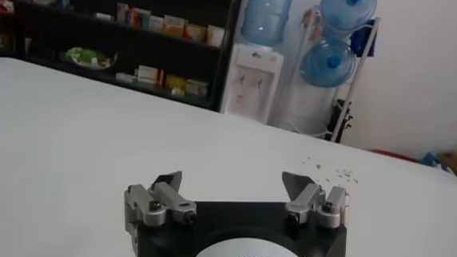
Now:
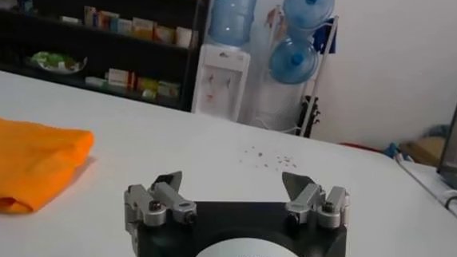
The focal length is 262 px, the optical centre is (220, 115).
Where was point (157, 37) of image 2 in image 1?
[188, 36]
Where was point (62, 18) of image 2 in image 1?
[96, 15]
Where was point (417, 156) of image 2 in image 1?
[456, 167]
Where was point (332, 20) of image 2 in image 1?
[373, 22]
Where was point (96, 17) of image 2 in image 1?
[128, 14]
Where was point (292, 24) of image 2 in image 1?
[328, 25]
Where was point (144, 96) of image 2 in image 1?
[172, 94]
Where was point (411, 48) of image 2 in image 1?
out of view
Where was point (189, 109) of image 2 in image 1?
[217, 109]
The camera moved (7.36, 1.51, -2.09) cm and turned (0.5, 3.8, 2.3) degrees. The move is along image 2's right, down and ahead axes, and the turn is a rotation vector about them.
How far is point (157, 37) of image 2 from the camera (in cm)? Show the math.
Same point in image 1: (188, 36)
Lens distortion: small
With the camera's turn undone = (188, 36) rotated by (-0.5, -3.8, -2.3) degrees = (167, 39)
Parallax in x = 167 - 157 = 10 px
Pixels from centre = 167 - 220 = -53 px
Depth = (focal length × move right - pixels from centre × move ahead) / parallax = (262 × 7.36 - (-53) × (-2.09)) / 10 = (1928.32 - 110.77) / 10 = 1817.55 / 10 = 181.8 cm
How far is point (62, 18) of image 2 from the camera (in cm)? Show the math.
Same point in image 1: (96, 15)
Lens distortion: small
With the camera's turn undone = (96, 15) rotated by (-0.5, -3.8, -2.3) degrees = (70, 20)
Parallax in x = 70 - 62 = 8 px, too small to triangulate
Depth ≈ 179.2 cm
